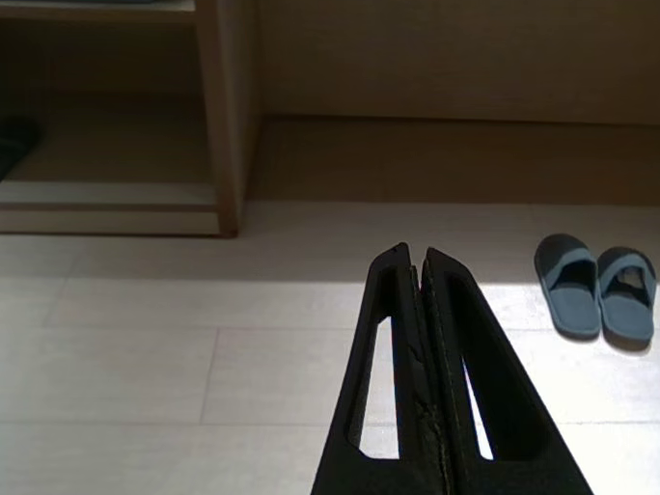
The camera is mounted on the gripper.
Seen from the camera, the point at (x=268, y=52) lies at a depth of 157.5 cm.
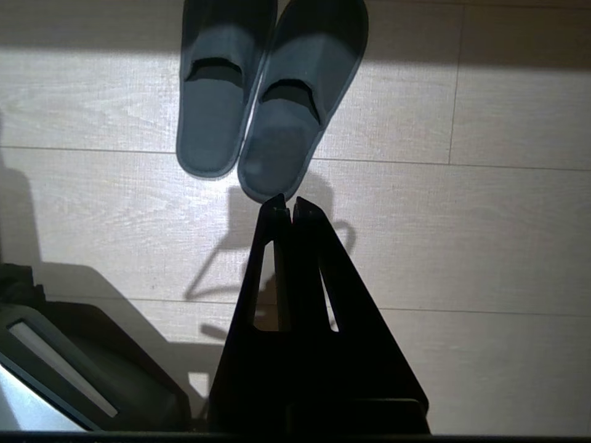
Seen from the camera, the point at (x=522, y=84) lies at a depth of 53.0 cm.
